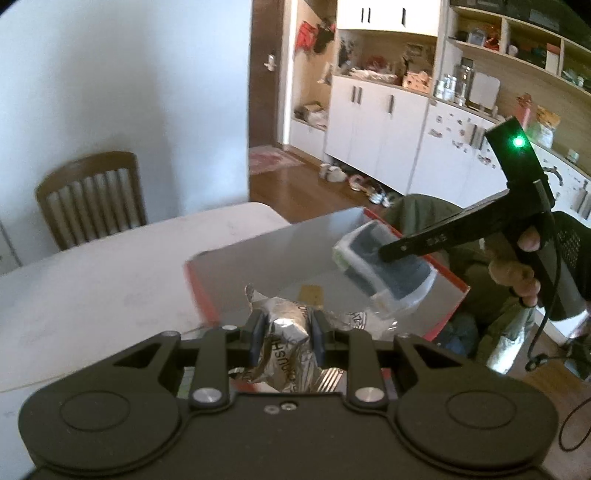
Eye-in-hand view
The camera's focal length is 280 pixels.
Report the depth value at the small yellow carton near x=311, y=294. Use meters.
That's 0.368 m.
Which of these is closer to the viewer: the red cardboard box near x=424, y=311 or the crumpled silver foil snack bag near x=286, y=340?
Looks like the crumpled silver foil snack bag.
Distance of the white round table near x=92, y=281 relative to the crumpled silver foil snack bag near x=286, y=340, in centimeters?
My estimate is 42.7 cm.
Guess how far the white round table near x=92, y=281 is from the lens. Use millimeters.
Around 389 mm.
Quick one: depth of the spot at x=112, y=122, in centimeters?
85.5 cm, roughly.
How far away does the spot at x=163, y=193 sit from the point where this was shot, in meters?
Depth: 1.185 m.
